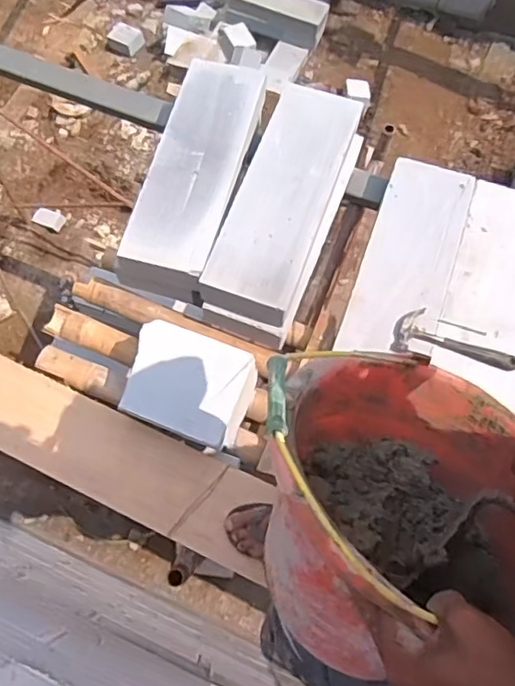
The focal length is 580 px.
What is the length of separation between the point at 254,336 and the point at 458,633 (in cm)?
97.6

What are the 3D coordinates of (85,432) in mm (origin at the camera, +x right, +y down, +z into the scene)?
(-346, 177, 1149)

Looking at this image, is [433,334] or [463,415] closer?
[463,415]

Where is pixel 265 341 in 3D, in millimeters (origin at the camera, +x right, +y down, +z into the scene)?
(14, -5, 1327)

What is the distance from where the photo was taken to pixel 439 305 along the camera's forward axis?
1258mm

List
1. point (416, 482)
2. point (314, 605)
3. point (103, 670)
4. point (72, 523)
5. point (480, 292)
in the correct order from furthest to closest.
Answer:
point (72, 523), point (480, 292), point (103, 670), point (416, 482), point (314, 605)

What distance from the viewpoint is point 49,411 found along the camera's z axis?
1.163 meters

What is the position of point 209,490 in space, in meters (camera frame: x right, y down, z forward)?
(-0.095, 0.280, 1.133)

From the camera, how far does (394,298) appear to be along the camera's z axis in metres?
1.252

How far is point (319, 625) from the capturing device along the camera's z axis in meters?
0.511

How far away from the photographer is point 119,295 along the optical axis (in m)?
1.340

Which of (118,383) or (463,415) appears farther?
(118,383)

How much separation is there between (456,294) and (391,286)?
0.447 feet

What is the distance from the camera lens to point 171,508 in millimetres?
1114

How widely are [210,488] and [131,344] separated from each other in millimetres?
384

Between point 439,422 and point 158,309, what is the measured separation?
0.853 metres

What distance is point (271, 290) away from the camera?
119.4cm

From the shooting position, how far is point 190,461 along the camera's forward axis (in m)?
1.150

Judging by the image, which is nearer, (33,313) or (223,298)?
(223,298)

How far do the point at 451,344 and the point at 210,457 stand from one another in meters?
0.540

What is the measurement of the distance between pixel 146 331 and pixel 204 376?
145 mm

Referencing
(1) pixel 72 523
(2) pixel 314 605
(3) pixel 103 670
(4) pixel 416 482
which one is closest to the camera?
(2) pixel 314 605

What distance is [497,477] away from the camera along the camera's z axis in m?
0.600
